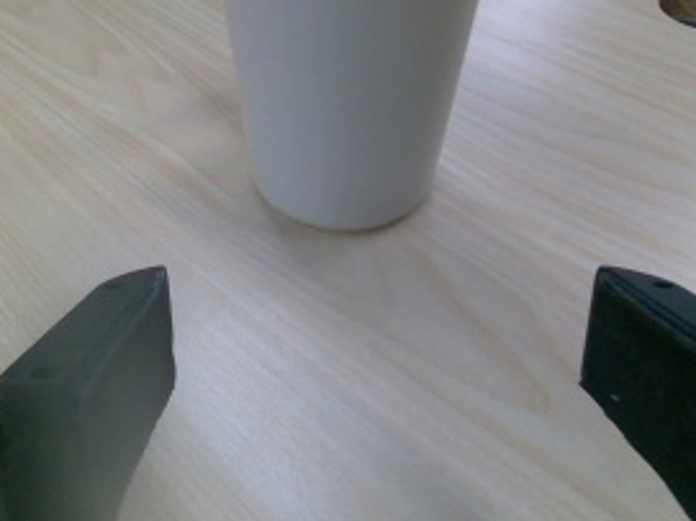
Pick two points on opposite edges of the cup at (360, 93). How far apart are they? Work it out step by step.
Actual size ≈ 6.6 cm
Edge pixels: (240, 93), (455, 93)
Apparent size = 455 − 240 = 215 px
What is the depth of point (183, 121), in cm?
24.2
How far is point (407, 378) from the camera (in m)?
0.16
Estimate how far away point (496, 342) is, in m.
0.17
